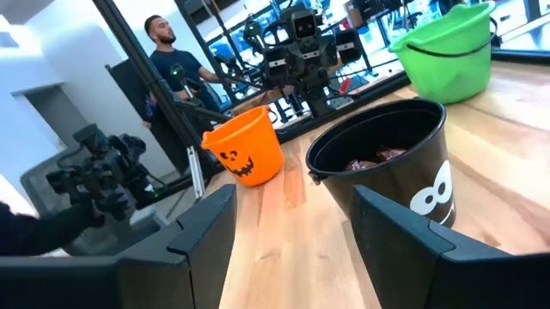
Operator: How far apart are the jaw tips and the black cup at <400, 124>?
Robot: 270 millimeters
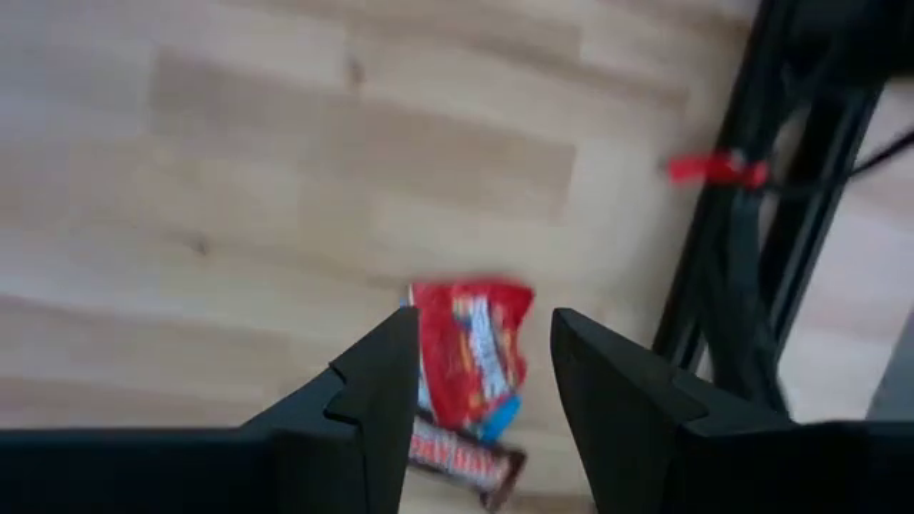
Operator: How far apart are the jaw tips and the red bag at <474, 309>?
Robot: 150 millimeters
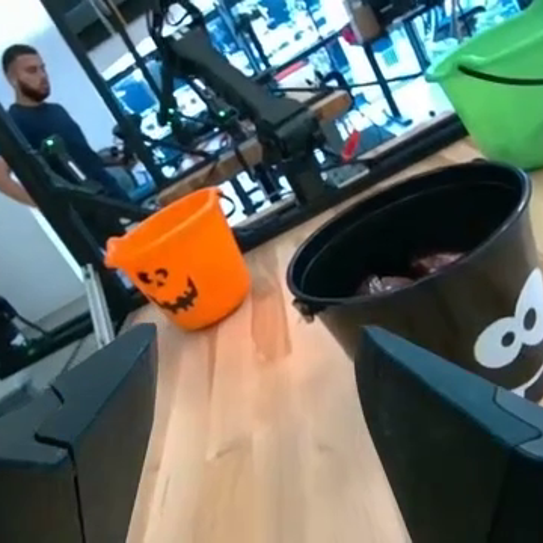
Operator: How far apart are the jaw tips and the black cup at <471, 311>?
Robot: 168 millimeters
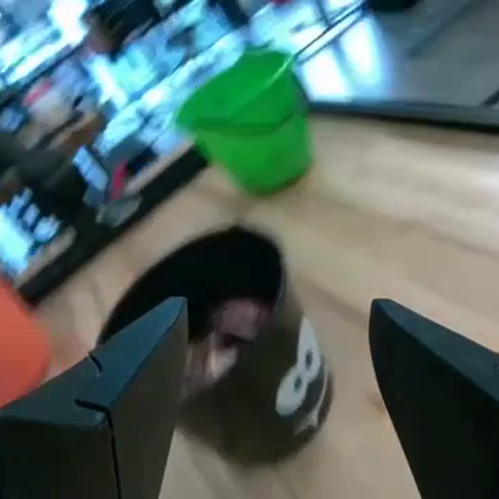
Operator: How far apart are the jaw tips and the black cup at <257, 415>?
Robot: 179 millimeters
